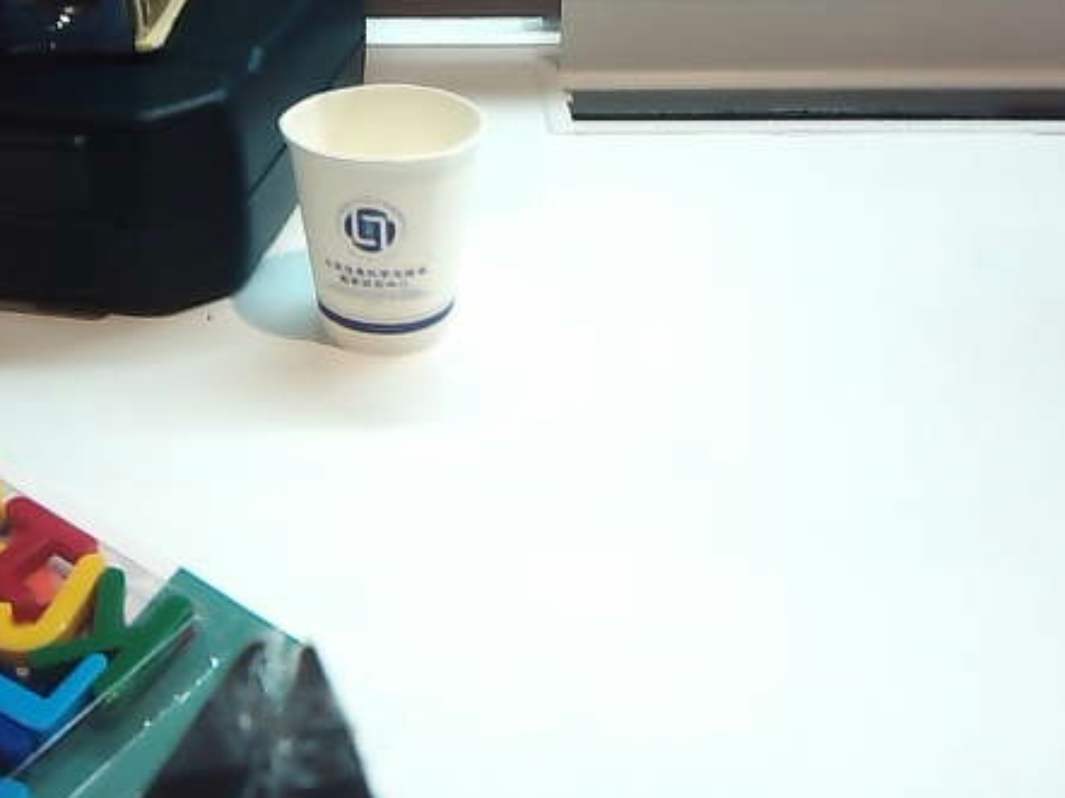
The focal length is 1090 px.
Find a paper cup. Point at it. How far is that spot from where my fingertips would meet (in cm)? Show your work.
Where the fingertips would meet: pixel (277, 689), depth ≈ 9.5 cm
Paper cup: pixel (367, 266), depth ≈ 39.2 cm
Forward = object depth − fingertip depth = 39.2 − 9.5 = 29.7 cm
Right of the fingertips ≈ 0.3 cm
Down from the fingertips ≈ -3.2 cm
Distance = √(forward² + right² + down²) = √(29.7² + 0.3² + (-3.2)²) = 29.9 cm
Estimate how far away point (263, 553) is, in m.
0.325
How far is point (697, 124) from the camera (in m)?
0.611
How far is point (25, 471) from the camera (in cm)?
36.0
